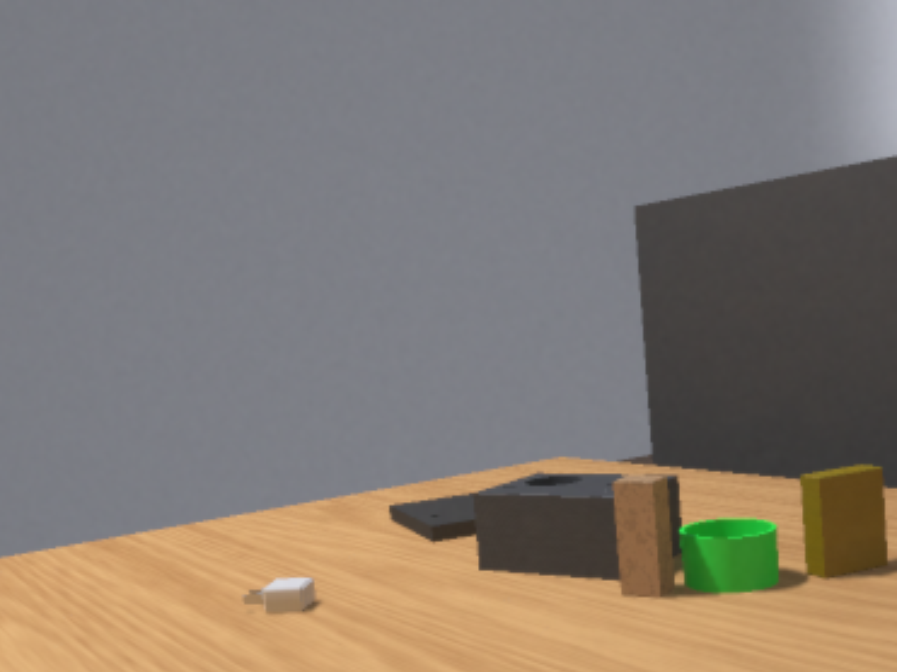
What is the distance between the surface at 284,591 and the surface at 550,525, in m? Approx. 0.183 m
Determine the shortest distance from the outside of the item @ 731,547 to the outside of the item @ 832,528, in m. Approx. 0.018 m
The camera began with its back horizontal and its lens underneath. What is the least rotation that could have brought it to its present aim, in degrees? Approx. 89°
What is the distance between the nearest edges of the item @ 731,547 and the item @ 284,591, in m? Approx. 0.247 m
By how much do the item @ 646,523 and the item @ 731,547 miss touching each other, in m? Approx. 0.008 m
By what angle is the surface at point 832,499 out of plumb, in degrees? Approx. 0°
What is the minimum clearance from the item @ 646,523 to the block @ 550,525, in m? Approx. 0.015 m
